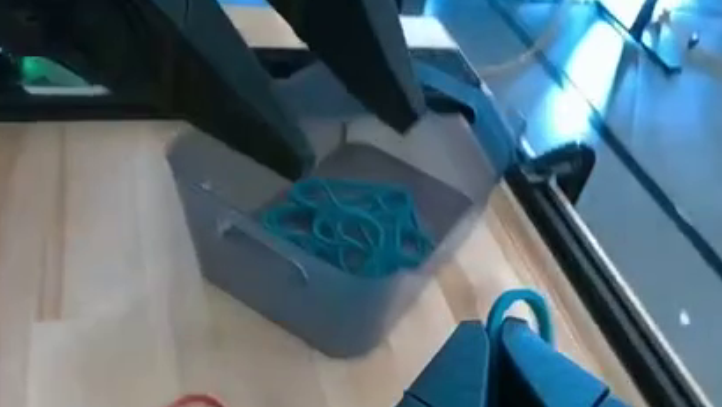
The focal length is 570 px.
**Question:** Distance of the point at [493, 229] from the lens (centimetres)? Tell me briefly.
**Answer:** It's 41.0 cm away.

**Question:** Which has the larger distance to the camera, the point at [714, 256] or the point at [164, 340]? Tell me briefly.
**Answer:** Farther: the point at [714, 256]

**Question:** At what distance from the camera does the point at [434, 85] appear (centimetres)? Tell me briefly.
**Answer:** Maybe 40.7 cm.

**Question:** Estimate depth: the point at [545, 221]. [centimetres] Tell me briefly.
**Answer:** 40.8 cm from the camera.

**Question:** what is distance of the point at [582, 321] to the camera
[centimetres] Tell me briefly.
**Answer:** 35.5 cm or so.

**Question:** Give me the range from the camera to the point at [268, 41]. [centimetres] Tell me briefly.
**Answer:** The point at [268, 41] sits about 54.5 cm away.

**Question:** I want to know how far the point at [434, 85] is from the point at [493, 229]. [centimetres] Tell me briefly.
**Answer:** I'd say 11.2 cm.

**Question:** What is the true 3D distance from the point at [545, 221] to the point at [714, 256] (centimetres)? Tell me briefly.
**Answer:** The distance is about 172.0 cm.

